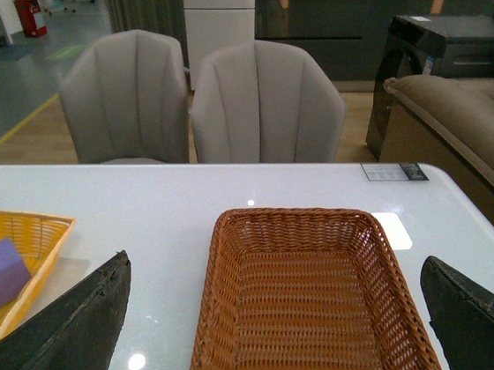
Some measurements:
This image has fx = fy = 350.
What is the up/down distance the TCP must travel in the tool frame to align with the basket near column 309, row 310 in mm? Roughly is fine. Down: 309 mm
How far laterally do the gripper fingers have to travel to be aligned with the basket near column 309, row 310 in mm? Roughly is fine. Right: 74 mm
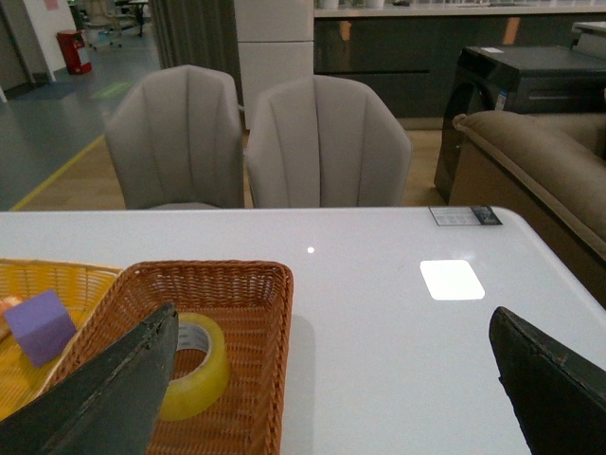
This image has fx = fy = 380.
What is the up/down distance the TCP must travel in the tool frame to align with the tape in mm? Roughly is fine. Down: 267 mm
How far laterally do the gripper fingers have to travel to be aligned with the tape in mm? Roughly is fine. Left: 122 mm
